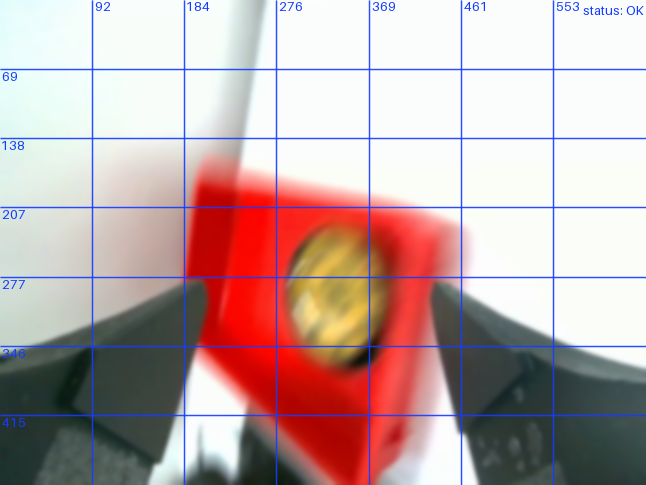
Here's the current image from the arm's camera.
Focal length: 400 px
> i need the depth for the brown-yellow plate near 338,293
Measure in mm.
I'd estimate 440 mm.
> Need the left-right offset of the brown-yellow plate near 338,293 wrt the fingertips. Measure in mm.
Roughly 12 mm right for the brown-yellow plate near 338,293.
